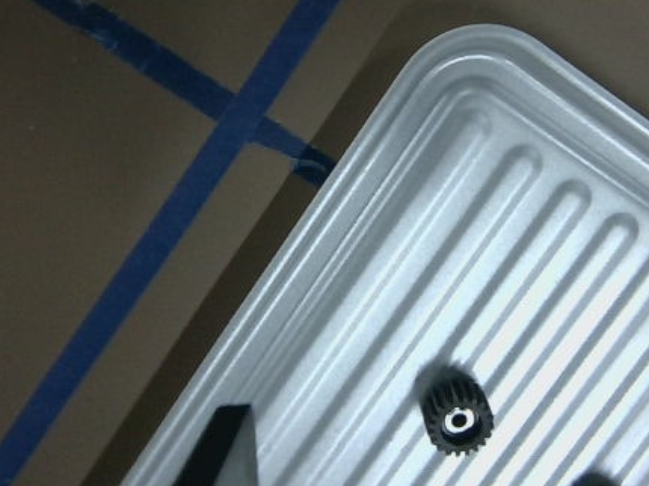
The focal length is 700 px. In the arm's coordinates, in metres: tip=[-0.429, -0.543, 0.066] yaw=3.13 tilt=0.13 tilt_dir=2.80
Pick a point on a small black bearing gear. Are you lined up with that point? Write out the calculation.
Small black bearing gear: pixel (458, 415)
Going straight down, the gripper lands at: (426, 322)
Error right in the image ≈ 0.009 m
Error up in the image ≈ -0.032 m
Image right, in the arm's axes = (cos(yaw), sin(yaw)) = (cos(3.13), sin(3.13)) = (-1.000, 0.012)
Image up, in the arm's axes = (-sin(yaw), cos(yaw)) = (-0.012, -1.000)
Move = error right × image right + error up × image up = 0.009 × (-1.000, 0.012) + (-0.032) × (-0.012, -1.000) = (-0.009, 0.032) m
Goal = tip + move = (-0.429, -0.543) + (-0.009, 0.032) = (-0.438, -0.511) m
Length of the move = √((-0.009)² + 0.032²) = 0.033 m
Lined up (within 0.02 m)? 0.033 ≥ 0.02, so no
